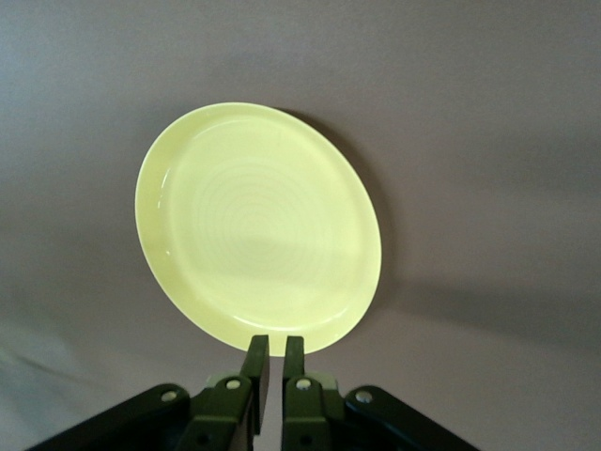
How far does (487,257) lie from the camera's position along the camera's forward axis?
215 mm

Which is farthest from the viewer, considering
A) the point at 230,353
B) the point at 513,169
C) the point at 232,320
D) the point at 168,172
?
the point at 230,353

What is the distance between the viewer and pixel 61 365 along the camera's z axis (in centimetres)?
41.4

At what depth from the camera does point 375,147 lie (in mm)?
215

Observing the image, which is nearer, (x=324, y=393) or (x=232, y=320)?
(x=324, y=393)

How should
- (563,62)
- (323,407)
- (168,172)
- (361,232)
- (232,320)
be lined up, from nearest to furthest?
(323,407) → (563,62) → (361,232) → (168,172) → (232,320)

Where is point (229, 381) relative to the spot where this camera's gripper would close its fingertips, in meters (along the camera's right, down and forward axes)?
(-0.013, -0.009, -0.046)

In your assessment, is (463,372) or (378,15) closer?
(378,15)

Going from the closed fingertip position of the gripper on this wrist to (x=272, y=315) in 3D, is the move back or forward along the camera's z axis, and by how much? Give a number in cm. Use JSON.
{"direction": "forward", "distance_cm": 11.4}

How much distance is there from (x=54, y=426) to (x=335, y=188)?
0.51 meters

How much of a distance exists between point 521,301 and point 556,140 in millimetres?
95

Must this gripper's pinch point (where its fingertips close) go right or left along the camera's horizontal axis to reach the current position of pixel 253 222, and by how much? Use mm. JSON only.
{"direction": "left", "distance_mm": 24}

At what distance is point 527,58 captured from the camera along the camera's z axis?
0.581 ft

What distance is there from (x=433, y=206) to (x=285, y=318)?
0.442ft

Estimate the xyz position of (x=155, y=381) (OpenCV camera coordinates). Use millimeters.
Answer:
(-149, 156, 365)

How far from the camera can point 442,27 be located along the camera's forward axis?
184 millimetres

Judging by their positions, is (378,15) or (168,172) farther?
(168,172)

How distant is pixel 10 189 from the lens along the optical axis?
34.0cm

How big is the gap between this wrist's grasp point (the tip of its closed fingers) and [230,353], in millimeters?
169

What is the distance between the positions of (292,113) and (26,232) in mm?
304

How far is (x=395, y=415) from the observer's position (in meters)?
0.10

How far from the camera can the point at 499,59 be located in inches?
7.12

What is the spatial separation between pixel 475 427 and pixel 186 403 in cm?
23.5

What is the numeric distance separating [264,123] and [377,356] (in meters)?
0.18

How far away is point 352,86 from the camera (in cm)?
20.9

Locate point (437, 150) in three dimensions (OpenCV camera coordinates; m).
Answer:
(0.076, -0.043, 0.205)

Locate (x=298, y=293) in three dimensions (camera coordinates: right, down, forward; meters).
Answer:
(-0.003, 0.048, 0.264)
